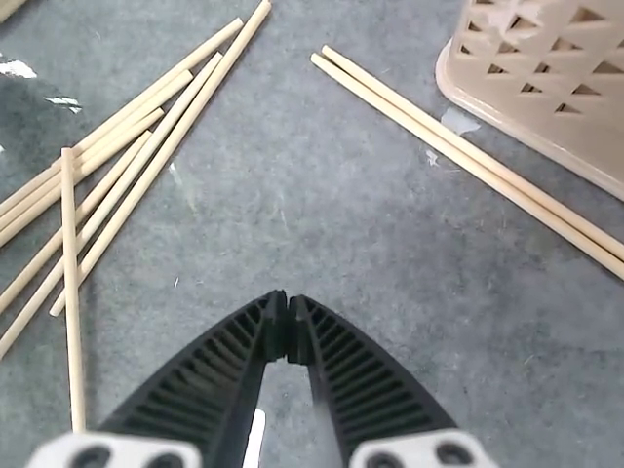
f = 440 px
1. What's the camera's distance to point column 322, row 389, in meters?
0.094
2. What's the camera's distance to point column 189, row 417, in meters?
0.084
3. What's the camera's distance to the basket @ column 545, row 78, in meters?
0.165
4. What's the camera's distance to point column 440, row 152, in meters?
0.212
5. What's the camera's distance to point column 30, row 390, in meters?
0.224
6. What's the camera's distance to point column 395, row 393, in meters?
0.091
